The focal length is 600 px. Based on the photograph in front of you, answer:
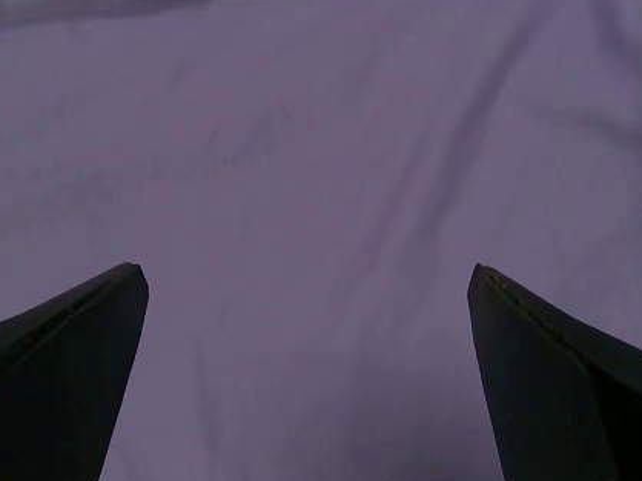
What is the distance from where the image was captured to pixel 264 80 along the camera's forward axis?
31.6 centimetres

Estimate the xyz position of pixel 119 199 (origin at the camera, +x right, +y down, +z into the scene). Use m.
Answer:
(-0.110, -0.023, 0.329)

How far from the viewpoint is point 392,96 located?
0.30m

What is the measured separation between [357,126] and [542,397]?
0.22m

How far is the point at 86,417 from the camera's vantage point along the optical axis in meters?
0.12

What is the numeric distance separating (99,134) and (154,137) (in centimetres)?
3.4

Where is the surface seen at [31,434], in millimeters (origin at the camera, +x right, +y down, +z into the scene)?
(-45, 30, 96)

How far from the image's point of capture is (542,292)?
0.27 m

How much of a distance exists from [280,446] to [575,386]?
22.9 cm

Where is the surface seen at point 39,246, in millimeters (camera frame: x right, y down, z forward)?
(-157, 3, 338)

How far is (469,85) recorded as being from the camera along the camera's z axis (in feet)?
0.95

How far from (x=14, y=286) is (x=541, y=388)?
1.040 feet

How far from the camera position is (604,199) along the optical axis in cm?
27.0

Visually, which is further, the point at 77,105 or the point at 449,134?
the point at 77,105

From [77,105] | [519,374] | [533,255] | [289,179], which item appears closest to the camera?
[519,374]

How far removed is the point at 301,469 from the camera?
0.29m

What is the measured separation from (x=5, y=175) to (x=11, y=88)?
5.3 centimetres

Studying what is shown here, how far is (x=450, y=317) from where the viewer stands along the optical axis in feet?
0.92

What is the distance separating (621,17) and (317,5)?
15.0 centimetres

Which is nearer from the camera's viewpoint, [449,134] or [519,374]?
[519,374]

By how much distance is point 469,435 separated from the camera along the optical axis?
0.28 m

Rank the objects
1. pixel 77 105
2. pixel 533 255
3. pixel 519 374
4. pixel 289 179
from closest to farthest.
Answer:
pixel 519 374, pixel 533 255, pixel 289 179, pixel 77 105

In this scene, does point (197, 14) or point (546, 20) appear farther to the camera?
point (197, 14)
